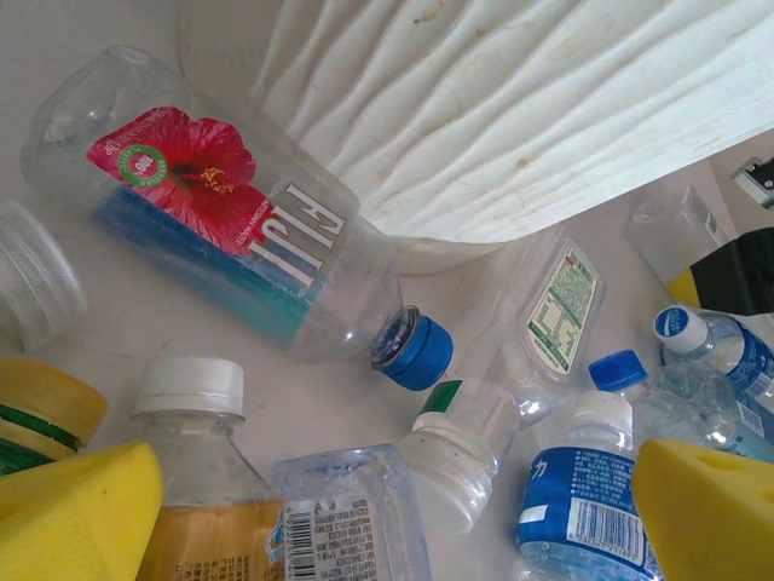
Relative to my fingertips, how far to the side is the flower-labelled bottle at (127, 144) (centimeters)? Positive means right.
Answer:
-7.8
How far must I push the gripper forward so the fingertips line up with the flower-labelled bottle at (127, 144) (centimeters)?
Answer:
7.3
In the wrist camera's image, what's the vertical gap between the flower-labelled bottle at (127, 144) and the gripper's pointing direction (centimeters)? Positive means down.
Answer:
-5.0
